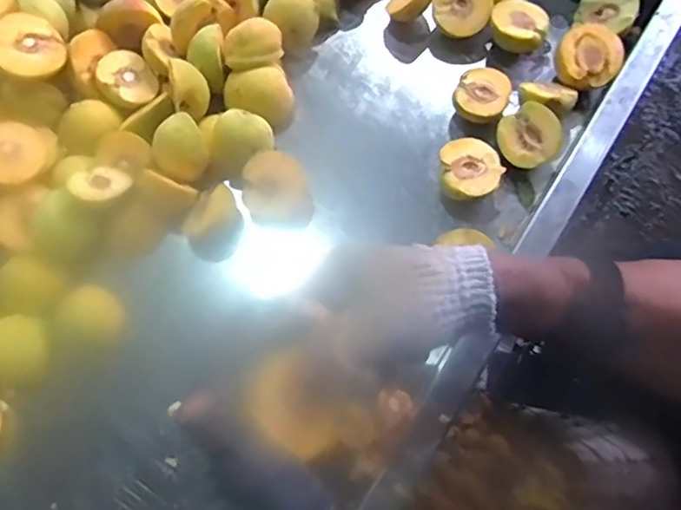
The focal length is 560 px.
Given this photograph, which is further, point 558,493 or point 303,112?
point 558,493

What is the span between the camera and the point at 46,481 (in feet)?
1.491

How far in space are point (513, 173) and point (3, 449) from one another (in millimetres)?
509

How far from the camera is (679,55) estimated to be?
105.7cm

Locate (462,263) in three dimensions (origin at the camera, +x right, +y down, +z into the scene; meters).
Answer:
(0.071, 0.005, 0.322)

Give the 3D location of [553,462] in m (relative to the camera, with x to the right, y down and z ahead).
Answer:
(0.301, 0.294, 0.786)

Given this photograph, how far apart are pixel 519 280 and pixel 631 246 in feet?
2.309

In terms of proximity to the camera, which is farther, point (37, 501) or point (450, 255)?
point (37, 501)

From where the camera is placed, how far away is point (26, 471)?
0.457 metres

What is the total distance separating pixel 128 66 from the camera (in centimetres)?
56.3

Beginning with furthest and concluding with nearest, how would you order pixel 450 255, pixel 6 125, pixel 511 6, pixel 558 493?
pixel 558 493
pixel 511 6
pixel 6 125
pixel 450 255

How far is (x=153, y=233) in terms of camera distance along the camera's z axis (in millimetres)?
513

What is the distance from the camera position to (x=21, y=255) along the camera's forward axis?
51.0 centimetres

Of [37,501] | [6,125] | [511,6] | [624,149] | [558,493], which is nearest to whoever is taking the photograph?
[37,501]

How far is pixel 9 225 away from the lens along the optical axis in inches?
20.22

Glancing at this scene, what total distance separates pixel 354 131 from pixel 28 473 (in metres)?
0.420

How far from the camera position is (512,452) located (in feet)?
2.604

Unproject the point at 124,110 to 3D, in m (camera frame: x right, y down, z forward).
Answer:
(-0.219, -0.147, 0.565)

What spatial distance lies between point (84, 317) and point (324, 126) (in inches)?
11.43

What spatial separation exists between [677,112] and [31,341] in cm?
108.9

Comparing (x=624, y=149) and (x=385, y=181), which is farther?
(x=624, y=149)

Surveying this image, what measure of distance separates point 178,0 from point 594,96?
451 mm

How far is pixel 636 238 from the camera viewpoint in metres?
0.926
